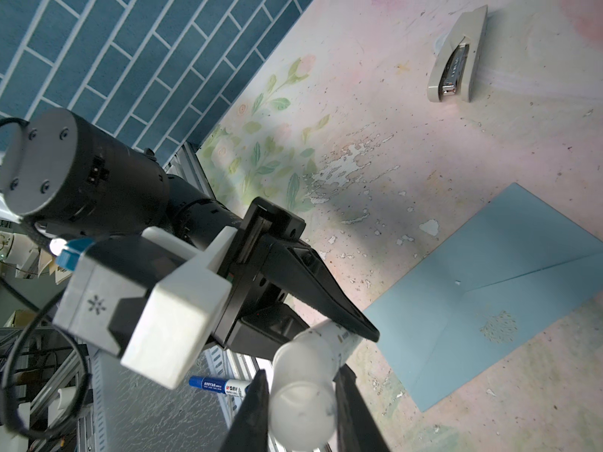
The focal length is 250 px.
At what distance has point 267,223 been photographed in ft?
0.533

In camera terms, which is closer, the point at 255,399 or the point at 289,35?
the point at 255,399

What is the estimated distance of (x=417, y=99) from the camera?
0.360 meters

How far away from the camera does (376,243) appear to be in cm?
33.5

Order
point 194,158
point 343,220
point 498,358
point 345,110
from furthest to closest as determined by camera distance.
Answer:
point 194,158 > point 345,110 > point 343,220 > point 498,358

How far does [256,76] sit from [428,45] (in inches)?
13.75

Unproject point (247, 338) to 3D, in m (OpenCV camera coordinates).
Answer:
(-0.033, 0.064, 0.151)

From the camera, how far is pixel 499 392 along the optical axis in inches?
9.32

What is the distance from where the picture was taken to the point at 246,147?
20.65 inches

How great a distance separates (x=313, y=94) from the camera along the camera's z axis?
0.466 meters

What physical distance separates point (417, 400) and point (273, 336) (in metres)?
0.214

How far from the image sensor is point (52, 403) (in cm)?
66.6

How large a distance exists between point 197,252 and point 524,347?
0.300 m

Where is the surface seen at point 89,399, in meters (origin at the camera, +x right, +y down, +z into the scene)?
(-0.499, 0.383, 0.577)

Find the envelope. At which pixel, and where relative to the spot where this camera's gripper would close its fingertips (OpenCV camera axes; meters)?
[499,298], offset (0.201, 0.014, 0.163)

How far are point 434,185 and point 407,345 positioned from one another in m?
0.181

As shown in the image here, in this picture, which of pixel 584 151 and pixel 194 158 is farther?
pixel 194 158

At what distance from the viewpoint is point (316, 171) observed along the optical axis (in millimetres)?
416
